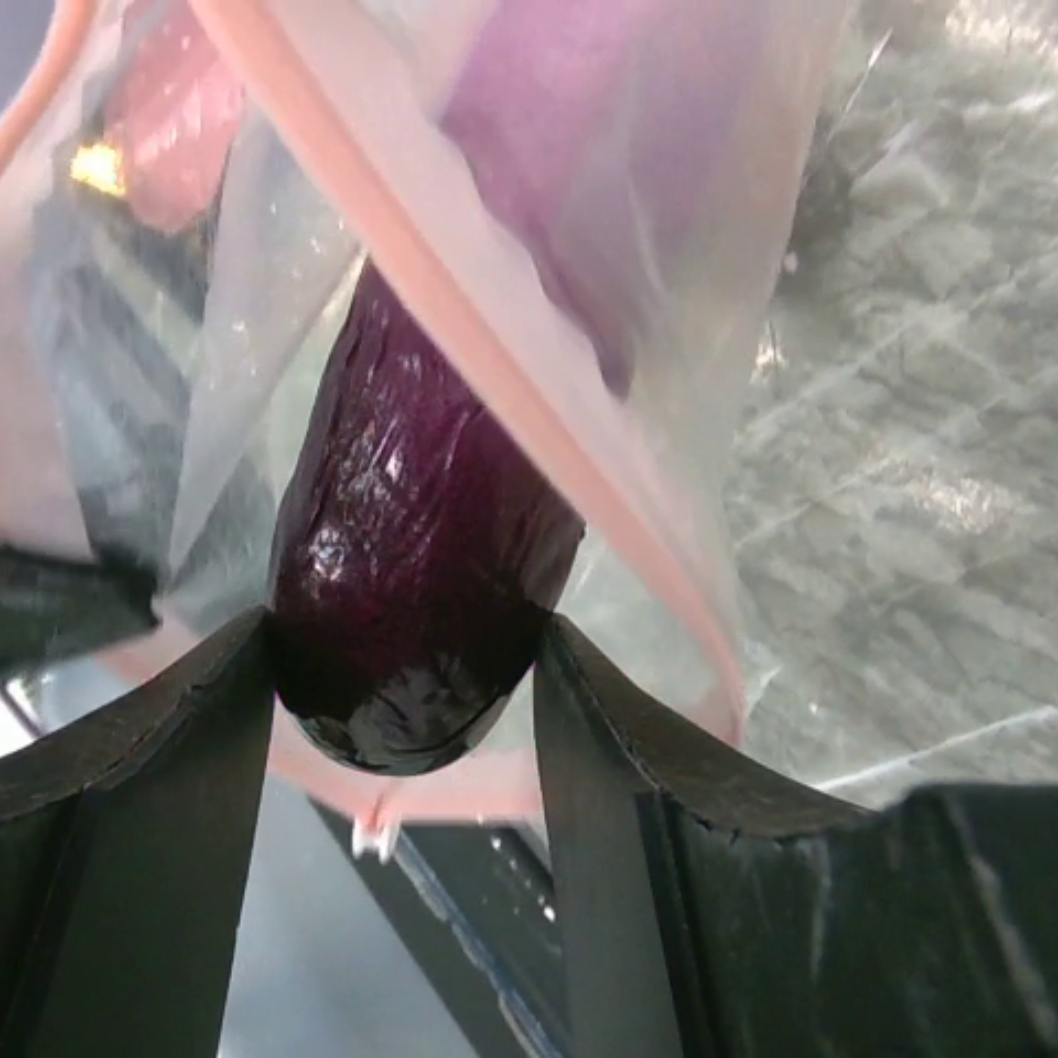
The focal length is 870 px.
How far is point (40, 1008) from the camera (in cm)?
6.5
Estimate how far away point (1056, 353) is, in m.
0.207
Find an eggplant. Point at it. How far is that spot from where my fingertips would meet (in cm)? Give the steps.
Where the fingertips would meet: at (402, 632), depth: about 14.9 cm
Eggplant: at (424, 552), depth: about 11.9 cm
Ahead = object depth - fingertip depth = 11.9 - 14.9 = -3.0 cm
Right of the fingertips: about 0.4 cm
Down from the fingertips: about -1.5 cm
Straight-line distance = sqrt(ahead^2 + right^2 + down^2) = sqrt((-3.0)^2 + 0.4^2 + (-1.5)^2) = 3.4 cm
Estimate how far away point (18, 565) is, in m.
0.129
